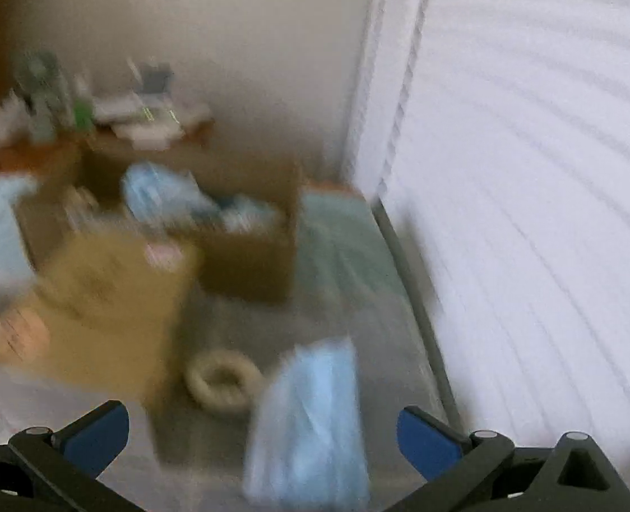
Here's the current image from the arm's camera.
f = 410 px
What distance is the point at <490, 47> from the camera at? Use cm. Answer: The camera is 27.5cm from the point at <490, 47>.
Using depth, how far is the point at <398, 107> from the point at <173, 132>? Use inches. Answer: Best guess: 17.4in.
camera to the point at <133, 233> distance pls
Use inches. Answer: The depth is 10.4in.
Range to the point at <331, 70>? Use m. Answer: It's roughly 0.932m from the lens.
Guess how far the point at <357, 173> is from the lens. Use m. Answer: Roughly 0.910m from the viewpoint.
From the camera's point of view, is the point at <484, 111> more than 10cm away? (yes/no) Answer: yes
